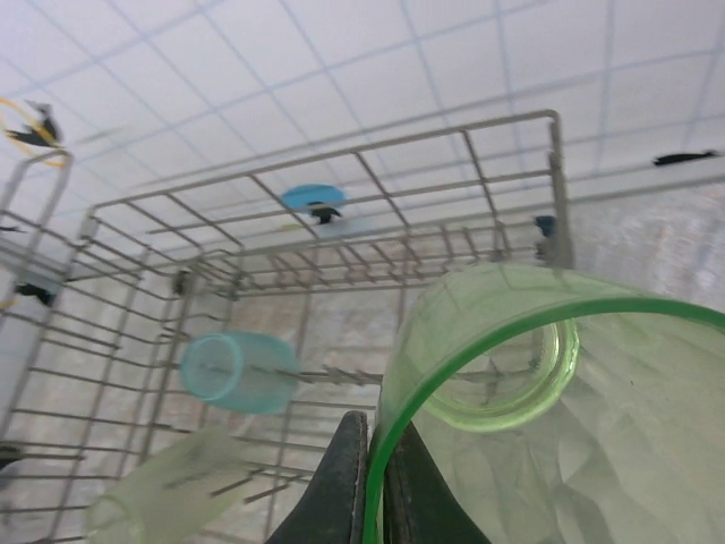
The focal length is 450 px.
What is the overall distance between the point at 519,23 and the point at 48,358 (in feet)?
2.604

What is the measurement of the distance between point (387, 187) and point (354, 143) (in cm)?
7.9

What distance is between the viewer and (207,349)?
0.360 m

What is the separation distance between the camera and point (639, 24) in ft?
1.020

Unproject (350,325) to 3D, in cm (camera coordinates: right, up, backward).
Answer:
(-1.8, -5.8, -48.3)

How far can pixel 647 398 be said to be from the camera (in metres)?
0.113

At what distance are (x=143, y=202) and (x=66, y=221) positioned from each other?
0.554ft

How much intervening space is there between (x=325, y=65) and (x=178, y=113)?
0.547 ft

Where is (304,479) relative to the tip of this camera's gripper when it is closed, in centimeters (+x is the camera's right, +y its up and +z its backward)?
(-6.3, -16.6, -33.3)

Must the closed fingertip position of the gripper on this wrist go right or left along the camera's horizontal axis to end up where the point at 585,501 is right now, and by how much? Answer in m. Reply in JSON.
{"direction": "right", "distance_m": 0.055}

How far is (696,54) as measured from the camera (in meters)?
0.327

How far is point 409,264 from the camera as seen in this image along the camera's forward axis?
48.1 centimetres

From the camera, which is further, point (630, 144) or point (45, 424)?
point (45, 424)

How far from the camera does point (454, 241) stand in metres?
0.468

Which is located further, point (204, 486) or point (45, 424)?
point (45, 424)

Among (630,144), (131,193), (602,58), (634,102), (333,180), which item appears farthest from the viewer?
(131,193)

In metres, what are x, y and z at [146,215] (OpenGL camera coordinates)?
(-0.297, 0.076, -0.594)

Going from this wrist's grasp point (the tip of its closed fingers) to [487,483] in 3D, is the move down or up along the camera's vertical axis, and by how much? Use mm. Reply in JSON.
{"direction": "down", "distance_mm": 23}

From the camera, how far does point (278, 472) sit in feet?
1.460

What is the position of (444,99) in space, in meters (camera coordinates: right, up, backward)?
(0.068, 0.153, -0.389)

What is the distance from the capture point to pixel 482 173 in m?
0.437

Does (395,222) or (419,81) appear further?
(395,222)

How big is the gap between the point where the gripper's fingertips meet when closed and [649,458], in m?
0.071

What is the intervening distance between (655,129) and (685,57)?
0.251ft

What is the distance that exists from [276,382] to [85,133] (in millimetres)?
341

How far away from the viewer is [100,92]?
417mm

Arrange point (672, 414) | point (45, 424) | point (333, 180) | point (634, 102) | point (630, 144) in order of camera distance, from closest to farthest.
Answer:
1. point (672, 414)
2. point (634, 102)
3. point (630, 144)
4. point (333, 180)
5. point (45, 424)
